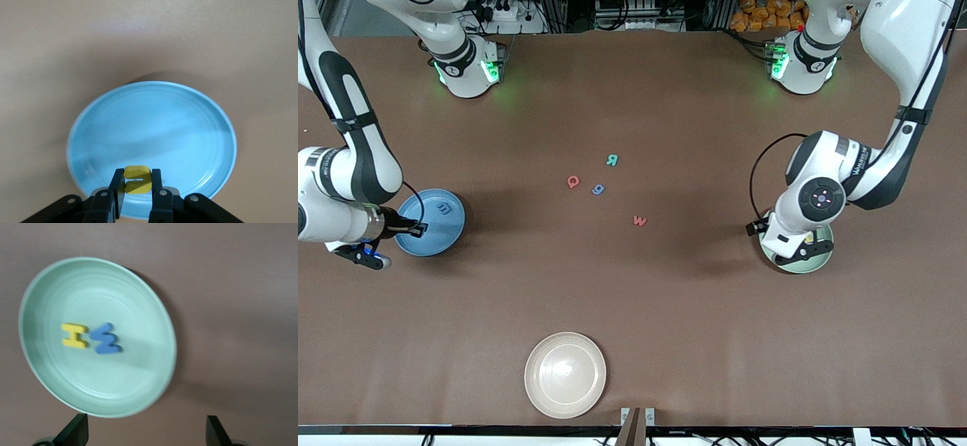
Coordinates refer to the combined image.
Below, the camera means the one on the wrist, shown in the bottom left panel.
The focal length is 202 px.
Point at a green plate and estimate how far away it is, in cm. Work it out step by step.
Position in the image: (143, 306)
Opposite edges: (43, 270), (152, 403)
Apparent size = √((152 - 43)² + (403 - 270)²) = 172 px
Real size ≈ 20.1 cm
Distance = focal length × real size / apparent size = 202 × 20.1 / 172 = 23.6 cm
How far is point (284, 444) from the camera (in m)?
0.270
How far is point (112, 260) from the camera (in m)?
0.235
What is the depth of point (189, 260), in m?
0.220
